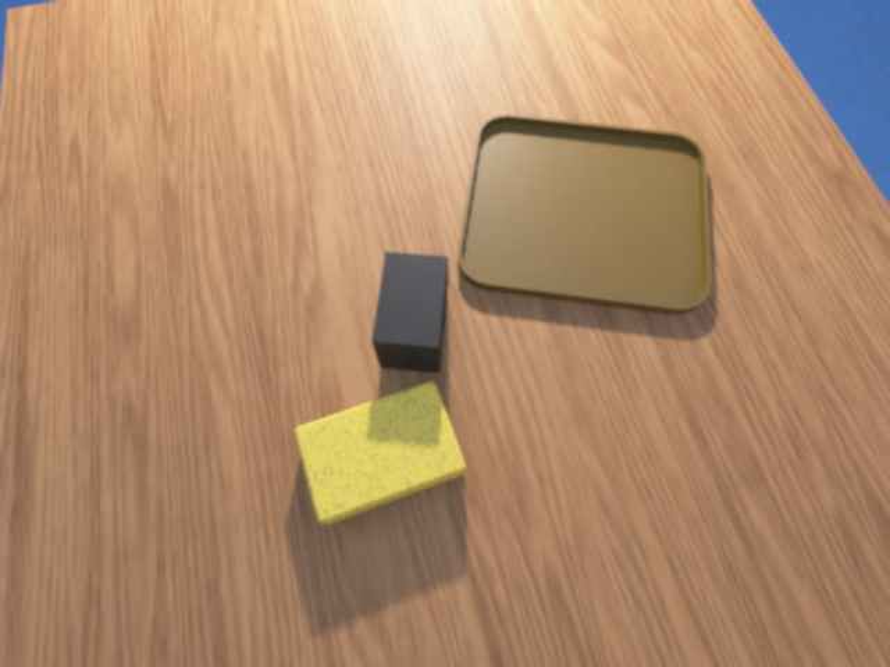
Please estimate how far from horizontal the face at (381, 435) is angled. ~0 deg.
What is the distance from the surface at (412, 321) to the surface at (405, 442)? ~0.087 meters.
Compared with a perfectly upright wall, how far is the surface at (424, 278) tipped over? ~90 deg.
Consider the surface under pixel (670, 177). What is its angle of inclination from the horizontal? ~0 deg.
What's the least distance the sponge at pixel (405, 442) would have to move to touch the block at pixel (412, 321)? ~0.016 meters.
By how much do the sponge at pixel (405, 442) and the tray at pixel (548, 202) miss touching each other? ~0.100 meters.
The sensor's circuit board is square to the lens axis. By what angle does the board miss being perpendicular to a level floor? ~67 deg.
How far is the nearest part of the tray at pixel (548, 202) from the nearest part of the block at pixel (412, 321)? ~0.019 meters.
